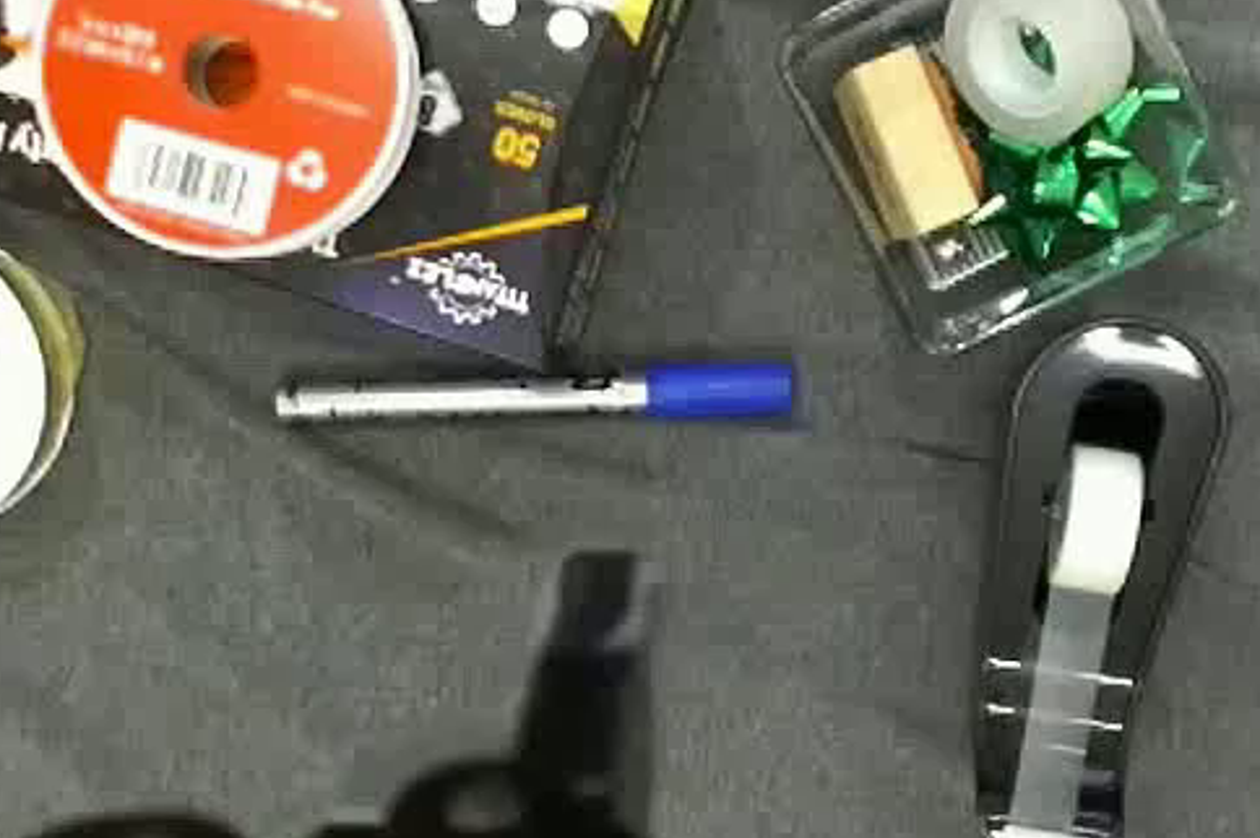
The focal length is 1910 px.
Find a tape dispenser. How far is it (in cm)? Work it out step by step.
Pixel: (1115, 425)
Endpoints: (988, 566), (1165, 611)
Size in the image = √((1165 - 988)² + (611 - 566)²) = 183 px
True size ≈ 5.5 cm
Depth = focal length × true size / size in the image = 1910 × 5.5 / 183 = 57.4 cm
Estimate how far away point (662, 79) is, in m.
0.603
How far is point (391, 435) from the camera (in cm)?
61.6
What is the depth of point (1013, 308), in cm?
60.2
